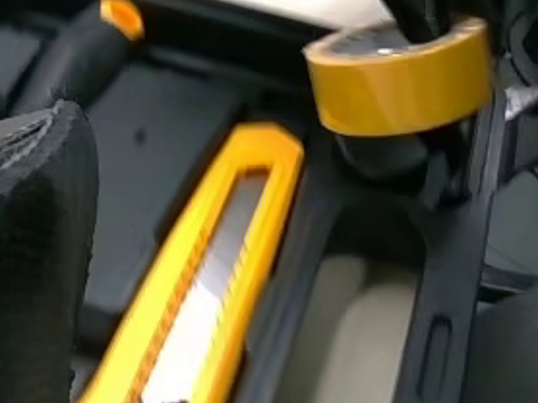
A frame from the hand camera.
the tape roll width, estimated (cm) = 4.8
